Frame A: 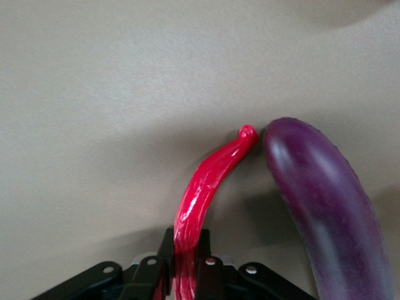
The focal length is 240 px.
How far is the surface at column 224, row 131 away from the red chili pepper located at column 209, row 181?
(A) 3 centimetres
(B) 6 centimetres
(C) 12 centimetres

(A) 3 centimetres

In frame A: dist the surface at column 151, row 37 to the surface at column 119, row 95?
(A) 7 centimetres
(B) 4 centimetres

(B) 4 centimetres

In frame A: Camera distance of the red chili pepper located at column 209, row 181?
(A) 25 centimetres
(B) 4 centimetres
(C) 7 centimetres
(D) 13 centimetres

(D) 13 centimetres

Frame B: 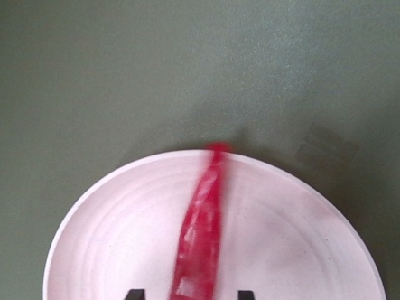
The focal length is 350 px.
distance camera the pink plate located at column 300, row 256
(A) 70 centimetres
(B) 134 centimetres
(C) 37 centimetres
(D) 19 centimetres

(D) 19 centimetres

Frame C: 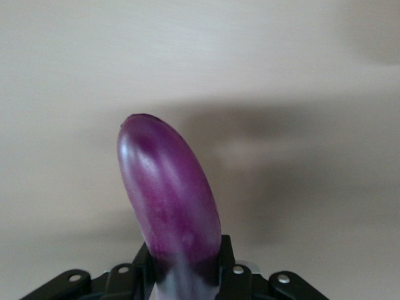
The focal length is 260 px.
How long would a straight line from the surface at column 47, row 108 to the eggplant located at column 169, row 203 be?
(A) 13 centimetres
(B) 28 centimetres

(A) 13 centimetres

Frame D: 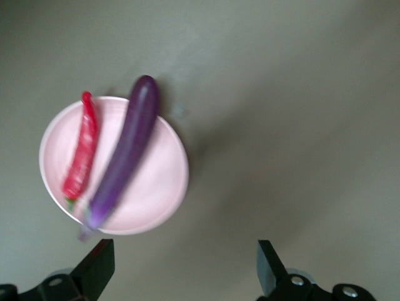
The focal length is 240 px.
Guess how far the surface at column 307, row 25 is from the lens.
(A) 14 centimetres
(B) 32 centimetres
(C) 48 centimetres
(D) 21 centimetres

(B) 32 centimetres

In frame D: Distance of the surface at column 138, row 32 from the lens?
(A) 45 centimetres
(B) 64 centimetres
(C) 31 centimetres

(C) 31 centimetres

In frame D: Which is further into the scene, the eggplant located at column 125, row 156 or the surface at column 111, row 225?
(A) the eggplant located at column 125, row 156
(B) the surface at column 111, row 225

(B) the surface at column 111, row 225

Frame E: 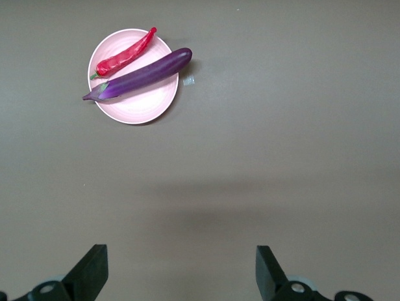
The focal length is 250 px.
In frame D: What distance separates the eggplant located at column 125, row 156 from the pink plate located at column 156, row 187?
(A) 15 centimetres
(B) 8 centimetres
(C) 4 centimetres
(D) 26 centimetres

(B) 8 centimetres

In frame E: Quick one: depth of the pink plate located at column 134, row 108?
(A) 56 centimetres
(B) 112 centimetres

(A) 56 centimetres

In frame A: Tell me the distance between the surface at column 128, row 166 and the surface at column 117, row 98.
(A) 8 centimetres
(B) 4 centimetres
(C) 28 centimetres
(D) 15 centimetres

(B) 4 centimetres

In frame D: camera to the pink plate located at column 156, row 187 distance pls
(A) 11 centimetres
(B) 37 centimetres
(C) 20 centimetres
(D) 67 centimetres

(B) 37 centimetres

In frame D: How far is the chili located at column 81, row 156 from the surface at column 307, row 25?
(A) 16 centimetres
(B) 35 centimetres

(B) 35 centimetres

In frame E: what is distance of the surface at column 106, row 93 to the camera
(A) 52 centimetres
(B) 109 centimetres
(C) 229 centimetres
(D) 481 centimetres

(A) 52 centimetres

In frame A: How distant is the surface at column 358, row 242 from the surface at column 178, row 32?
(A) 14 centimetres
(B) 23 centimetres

(A) 14 centimetres

